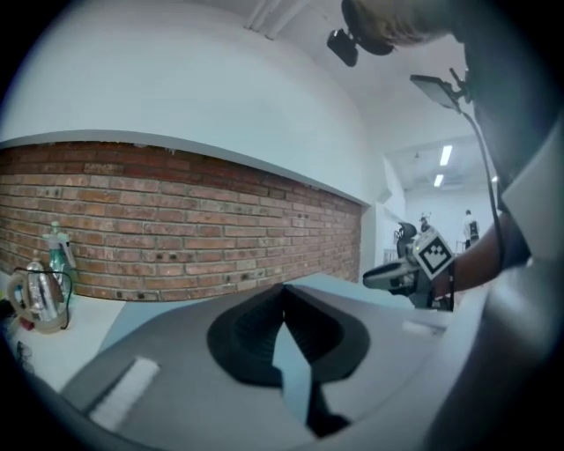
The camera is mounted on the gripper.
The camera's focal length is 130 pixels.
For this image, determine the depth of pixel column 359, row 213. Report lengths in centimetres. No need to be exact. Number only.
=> 155
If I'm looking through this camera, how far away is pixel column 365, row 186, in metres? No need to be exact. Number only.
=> 1.33
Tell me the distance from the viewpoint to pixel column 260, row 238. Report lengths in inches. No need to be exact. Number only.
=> 28
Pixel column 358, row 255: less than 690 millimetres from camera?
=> No
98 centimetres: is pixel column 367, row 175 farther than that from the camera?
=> Yes
